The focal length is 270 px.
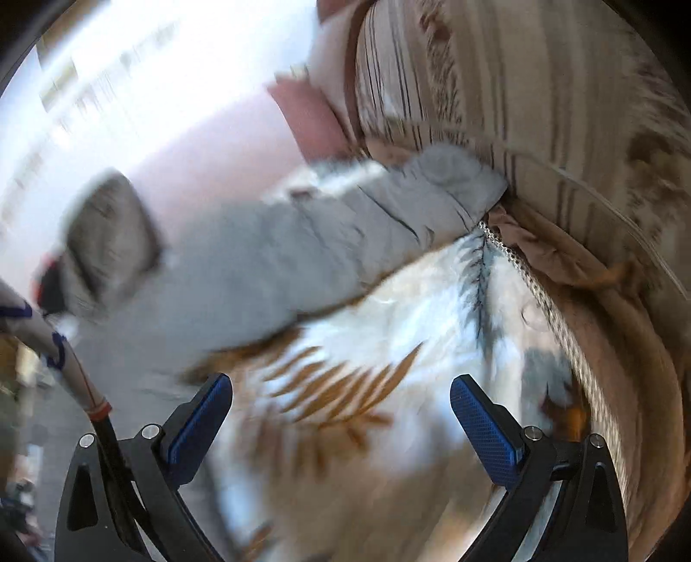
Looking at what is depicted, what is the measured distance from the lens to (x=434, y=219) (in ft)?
0.790

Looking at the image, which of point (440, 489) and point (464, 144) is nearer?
point (440, 489)

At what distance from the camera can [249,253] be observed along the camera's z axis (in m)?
0.234

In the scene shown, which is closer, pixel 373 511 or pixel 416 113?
pixel 373 511

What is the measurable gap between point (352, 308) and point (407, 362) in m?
0.071

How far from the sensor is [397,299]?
0.222 metres

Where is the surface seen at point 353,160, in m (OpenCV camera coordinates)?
(0.023, -0.264, 0.459)

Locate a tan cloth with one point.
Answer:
(575, 260)

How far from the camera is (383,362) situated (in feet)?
0.633

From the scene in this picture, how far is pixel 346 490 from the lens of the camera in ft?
0.451

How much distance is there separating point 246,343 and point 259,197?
381 millimetres

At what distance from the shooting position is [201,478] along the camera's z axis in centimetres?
15.0

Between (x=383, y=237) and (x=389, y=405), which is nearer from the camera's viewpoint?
(x=389, y=405)

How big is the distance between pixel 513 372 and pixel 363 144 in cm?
49.6

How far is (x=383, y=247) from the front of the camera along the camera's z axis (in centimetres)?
23.2

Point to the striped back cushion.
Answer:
(540, 87)

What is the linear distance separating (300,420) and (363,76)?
1.749ft

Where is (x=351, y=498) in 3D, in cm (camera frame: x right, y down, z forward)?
(0.6, 12.5, 13.3)

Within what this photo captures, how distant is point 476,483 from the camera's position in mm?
112
